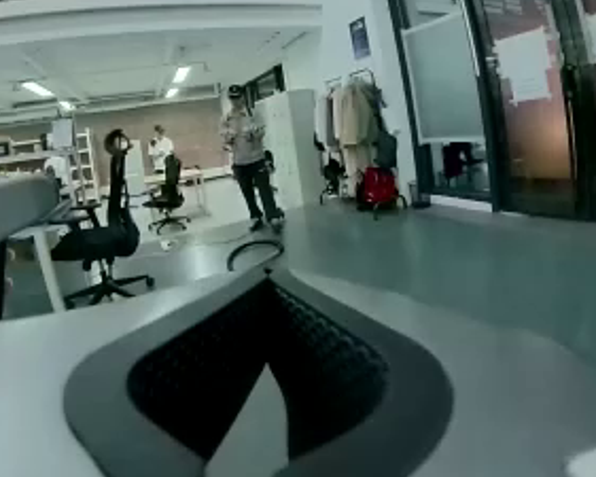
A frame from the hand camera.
Depth comparison of pixel [225, 15] and pixel [437, 268]: the farther is pixel [225, 15].
The estimated distance from pixel [225, 15] to pixel [181, 98] is 11.9 ft.
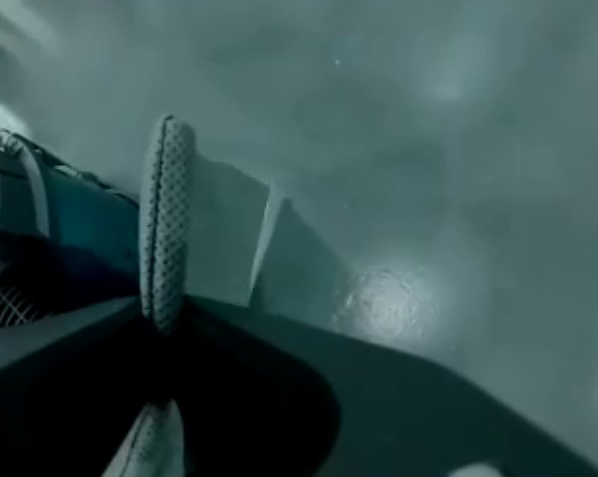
The estimated distance from pixel [312, 261] to pixel [348, 156] is 0.5 ft.
